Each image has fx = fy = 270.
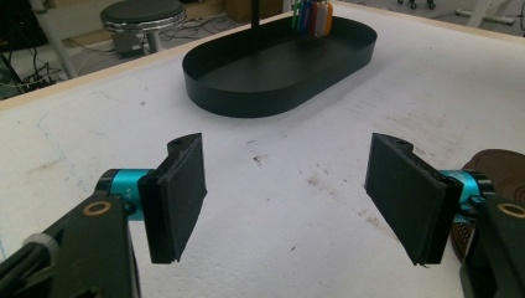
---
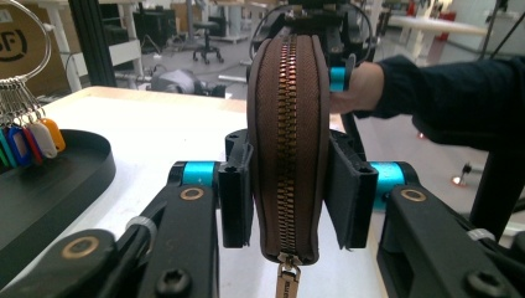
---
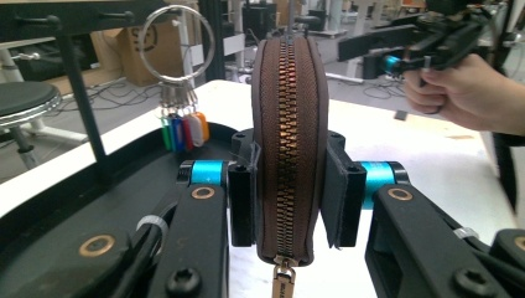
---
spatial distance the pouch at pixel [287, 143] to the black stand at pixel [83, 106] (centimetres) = 26
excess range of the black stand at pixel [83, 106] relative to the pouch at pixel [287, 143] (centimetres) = 18
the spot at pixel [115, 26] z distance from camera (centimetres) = 24
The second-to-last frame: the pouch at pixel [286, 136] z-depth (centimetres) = 9
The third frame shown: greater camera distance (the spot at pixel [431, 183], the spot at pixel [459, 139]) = spot at pixel [459, 139]
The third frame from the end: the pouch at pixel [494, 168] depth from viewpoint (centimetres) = 18
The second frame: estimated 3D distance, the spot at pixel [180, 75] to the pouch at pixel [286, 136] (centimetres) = 202
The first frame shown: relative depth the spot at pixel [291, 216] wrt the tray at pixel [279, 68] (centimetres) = -17
